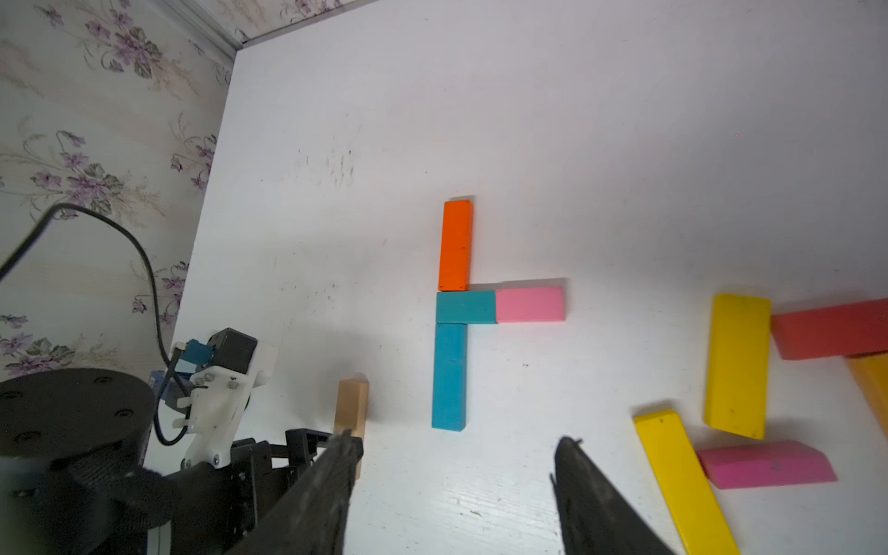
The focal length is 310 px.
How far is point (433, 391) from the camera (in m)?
0.290
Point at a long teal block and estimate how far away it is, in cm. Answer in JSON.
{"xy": [448, 390], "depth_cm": 28.5}
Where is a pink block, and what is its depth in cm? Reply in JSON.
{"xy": [784, 463], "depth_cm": 19.1}
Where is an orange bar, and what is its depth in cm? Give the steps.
Pixel: (458, 209)
Opposite edges: (453, 290), (459, 200)
Size in the image = sqrt((459 - 453)^2 + (290 - 200)^2) = 90 px
Actual size ≈ 8.7 cm
Depth = focal length * actual size / size in the image = 310 * 8.7 / 90 = 30.0 cm
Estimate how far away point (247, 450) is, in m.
0.204
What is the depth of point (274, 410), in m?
0.364
